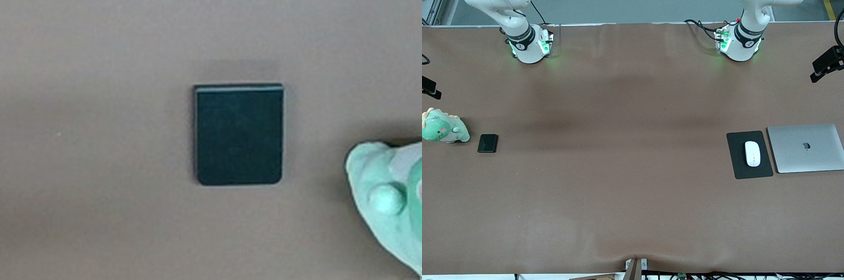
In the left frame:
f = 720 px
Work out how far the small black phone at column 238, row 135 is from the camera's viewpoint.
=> Roughly 23.1 inches from the viewpoint.
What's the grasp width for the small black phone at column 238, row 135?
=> Around 2.9 inches across.
